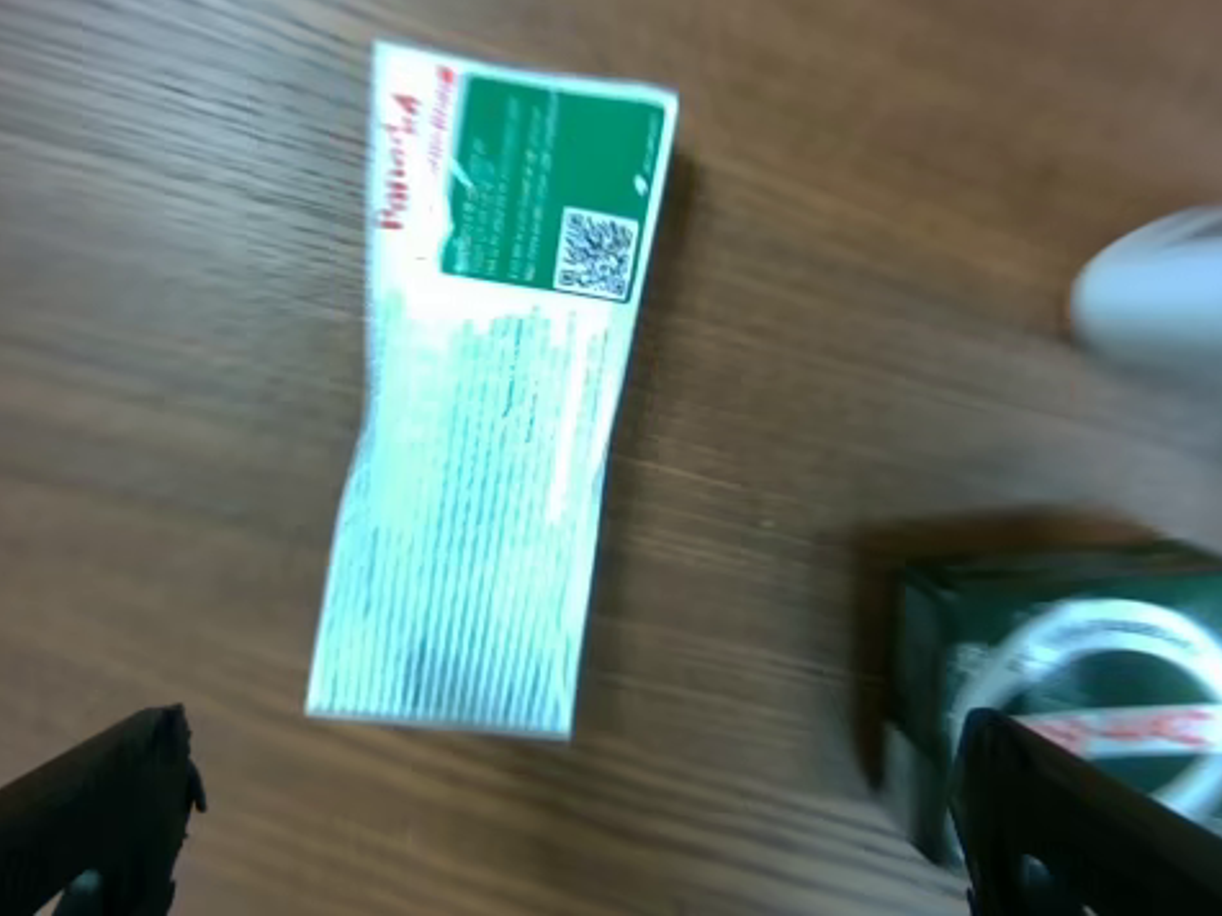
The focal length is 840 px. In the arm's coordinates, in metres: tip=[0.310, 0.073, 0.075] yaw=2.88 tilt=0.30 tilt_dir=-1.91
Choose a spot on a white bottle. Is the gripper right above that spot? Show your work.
White bottle: pixel (1197, 307)
Spot straight below the gripper: (567, 592)
Offset right in the picture ≈ 0.119 m
Offset up in the picture ≈ 0.053 m
Picture right, in the arm's axes = (cos(yaw), sin(yaw)) = (cos(2.88), sin(2.88)) = (-0.966, 0.259)
Picture up, in the arm's axes = (-sin(yaw), cos(yaw)) = (-0.259, -0.966)
Move = offset right · picture right + offset up · picture up = 0.119 · (-0.966, 0.259) + 0.053 · (-0.259, -0.966) = (-0.129, -0.020) m
Target = tip + move = (0.310, 0.073) + (-0.129, -0.020) = (0.181, 0.053) m
Distance to move = √((-0.129)² + (-0.020)²) = 0.131 m
Lined up (within 0.02 m)? 0.131 ≥ 0.02, so no
